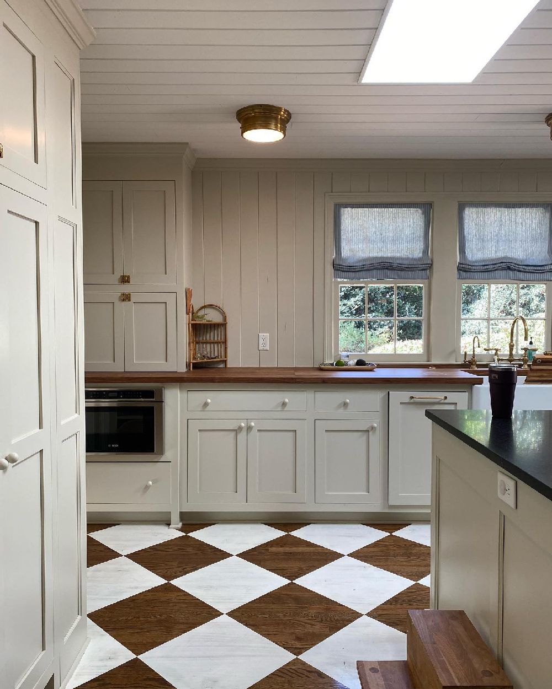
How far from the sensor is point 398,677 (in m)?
1.64

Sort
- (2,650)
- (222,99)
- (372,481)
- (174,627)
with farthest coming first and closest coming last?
1. (372,481)
2. (222,99)
3. (174,627)
4. (2,650)

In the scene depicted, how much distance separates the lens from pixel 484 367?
3.99 m

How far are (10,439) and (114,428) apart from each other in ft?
6.23

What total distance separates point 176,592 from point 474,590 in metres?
1.47

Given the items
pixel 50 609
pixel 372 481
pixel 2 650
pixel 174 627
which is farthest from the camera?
pixel 372 481

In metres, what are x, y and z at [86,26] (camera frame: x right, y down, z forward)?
(-0.70, -1.17, 2.04)

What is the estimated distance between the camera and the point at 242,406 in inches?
136

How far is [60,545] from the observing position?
6.35 ft

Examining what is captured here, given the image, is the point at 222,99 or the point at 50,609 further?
the point at 222,99

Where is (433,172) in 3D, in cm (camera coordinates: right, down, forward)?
(114, -125, 400)

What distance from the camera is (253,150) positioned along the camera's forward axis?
375 cm

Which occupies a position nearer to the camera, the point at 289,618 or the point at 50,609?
the point at 50,609

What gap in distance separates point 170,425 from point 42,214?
191 centimetres

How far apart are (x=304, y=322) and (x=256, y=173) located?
3.72ft

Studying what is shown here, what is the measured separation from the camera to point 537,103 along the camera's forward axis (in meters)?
2.87

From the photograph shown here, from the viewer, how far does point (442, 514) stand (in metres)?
2.04

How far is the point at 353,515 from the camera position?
11.5 ft

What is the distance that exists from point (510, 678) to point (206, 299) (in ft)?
10.1

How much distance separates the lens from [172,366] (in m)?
3.67

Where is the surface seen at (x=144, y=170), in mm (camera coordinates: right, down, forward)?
(-863, -1141, 3617)

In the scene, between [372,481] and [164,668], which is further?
[372,481]

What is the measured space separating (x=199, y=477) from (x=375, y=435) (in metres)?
1.14
